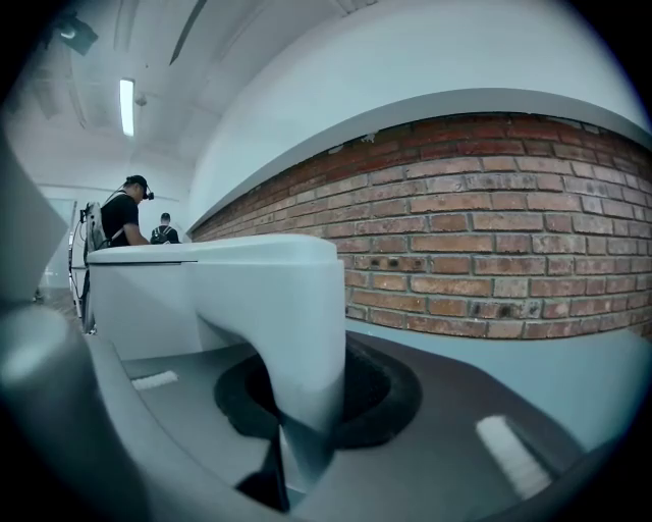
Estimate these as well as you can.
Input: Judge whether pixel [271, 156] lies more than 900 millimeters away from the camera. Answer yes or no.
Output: no
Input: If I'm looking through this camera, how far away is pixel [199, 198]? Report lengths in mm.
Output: 1686 millimeters
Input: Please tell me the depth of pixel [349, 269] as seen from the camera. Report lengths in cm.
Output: 53.7 centimeters
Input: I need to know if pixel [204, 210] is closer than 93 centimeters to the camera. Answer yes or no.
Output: no
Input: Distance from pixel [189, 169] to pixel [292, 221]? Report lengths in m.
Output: 3.656 meters
